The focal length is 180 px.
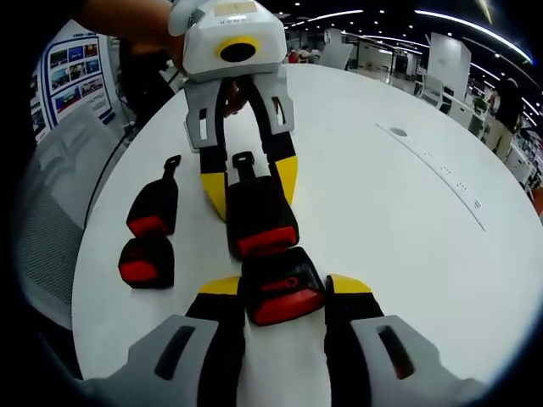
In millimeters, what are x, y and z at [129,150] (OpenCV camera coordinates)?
(-377, -126, 331)

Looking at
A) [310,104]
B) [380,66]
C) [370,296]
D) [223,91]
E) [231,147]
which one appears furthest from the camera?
[380,66]

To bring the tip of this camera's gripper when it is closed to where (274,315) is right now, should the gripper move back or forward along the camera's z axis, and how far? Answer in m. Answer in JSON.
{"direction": "back", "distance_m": 0.033}

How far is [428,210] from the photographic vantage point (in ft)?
0.507

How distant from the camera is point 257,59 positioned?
9.6 cm

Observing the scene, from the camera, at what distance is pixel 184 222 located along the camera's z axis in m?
0.168

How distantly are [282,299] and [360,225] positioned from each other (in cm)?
10.0

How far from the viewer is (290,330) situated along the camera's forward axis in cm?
9.8

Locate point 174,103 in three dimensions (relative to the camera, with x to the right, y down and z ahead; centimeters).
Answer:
(-44.3, -41.4, 60.1)

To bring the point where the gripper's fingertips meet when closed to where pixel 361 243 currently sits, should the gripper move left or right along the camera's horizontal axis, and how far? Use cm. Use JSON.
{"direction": "right", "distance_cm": 6.9}

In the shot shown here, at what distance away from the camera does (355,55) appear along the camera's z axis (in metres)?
4.008

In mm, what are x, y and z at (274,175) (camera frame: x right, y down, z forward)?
(-2, -22, 166)

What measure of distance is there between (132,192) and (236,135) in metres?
0.199

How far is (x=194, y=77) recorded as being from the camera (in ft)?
0.336

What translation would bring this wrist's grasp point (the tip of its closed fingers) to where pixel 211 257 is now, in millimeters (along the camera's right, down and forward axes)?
(-60, -13, 15)

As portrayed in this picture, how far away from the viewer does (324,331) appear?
95 millimetres

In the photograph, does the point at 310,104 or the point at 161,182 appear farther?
the point at 310,104

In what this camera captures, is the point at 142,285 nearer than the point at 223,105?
Yes

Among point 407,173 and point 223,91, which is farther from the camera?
point 407,173

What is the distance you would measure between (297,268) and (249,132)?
25.1cm

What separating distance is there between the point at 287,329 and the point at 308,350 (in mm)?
22

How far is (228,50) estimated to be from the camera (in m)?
0.083

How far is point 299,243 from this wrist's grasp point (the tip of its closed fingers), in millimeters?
35

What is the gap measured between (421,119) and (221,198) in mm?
583

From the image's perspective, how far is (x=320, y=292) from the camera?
99 millimetres

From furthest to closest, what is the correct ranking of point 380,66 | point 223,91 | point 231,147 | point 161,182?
point 380,66 → point 231,147 → point 161,182 → point 223,91

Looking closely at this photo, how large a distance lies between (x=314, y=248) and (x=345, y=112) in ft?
1.120
